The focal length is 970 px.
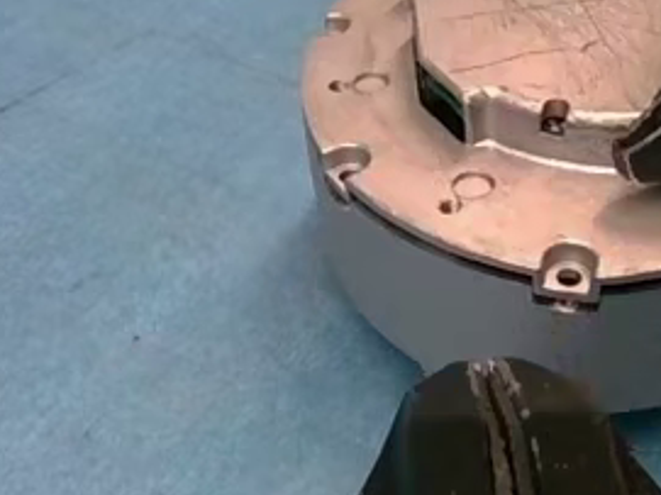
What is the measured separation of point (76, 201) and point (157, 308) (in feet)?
0.11

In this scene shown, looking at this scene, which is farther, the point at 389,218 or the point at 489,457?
the point at 389,218

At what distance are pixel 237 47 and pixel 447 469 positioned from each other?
157 mm

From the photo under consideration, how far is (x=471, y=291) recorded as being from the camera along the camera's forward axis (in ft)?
0.38

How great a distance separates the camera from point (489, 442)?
0.08 metres

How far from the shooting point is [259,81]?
0.20m

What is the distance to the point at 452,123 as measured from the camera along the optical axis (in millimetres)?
127

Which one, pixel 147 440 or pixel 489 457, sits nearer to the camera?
pixel 489 457

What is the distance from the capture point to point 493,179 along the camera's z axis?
0.12 m

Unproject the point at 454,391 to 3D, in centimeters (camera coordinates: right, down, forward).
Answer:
(1.1, 1.3, 8.6)

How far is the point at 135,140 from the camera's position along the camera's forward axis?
195 mm

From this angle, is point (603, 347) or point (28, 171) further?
point (28, 171)

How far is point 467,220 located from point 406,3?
4.9cm

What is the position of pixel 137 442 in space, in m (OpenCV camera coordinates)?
(-0.028, 0.029, 0.145)

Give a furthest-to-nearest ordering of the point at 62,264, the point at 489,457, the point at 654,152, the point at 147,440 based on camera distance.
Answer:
the point at 62,264
the point at 147,440
the point at 654,152
the point at 489,457

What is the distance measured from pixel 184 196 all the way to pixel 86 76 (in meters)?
0.05

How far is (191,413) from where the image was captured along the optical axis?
0.15 metres

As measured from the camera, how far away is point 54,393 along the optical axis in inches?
6.01

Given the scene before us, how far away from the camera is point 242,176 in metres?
0.18

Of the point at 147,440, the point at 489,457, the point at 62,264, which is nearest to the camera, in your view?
the point at 489,457

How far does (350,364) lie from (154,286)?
3.8 cm

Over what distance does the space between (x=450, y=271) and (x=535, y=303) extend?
1.1cm

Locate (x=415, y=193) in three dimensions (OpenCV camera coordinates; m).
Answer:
(0.011, -0.007, 0.121)
